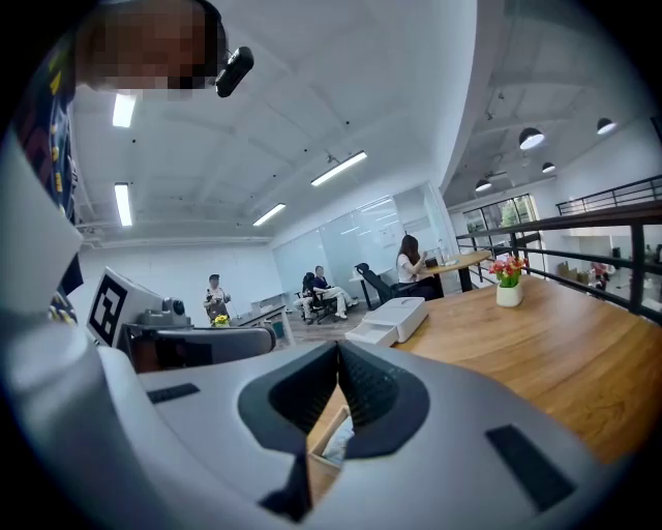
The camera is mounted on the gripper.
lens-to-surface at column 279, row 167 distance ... 3.26 m
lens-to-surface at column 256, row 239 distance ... 4.81 m
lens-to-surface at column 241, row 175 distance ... 3.06 m
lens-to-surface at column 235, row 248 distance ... 4.47 m
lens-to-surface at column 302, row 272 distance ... 4.78 m
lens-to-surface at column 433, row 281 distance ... 1.86 m
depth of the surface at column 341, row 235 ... 4.09 m
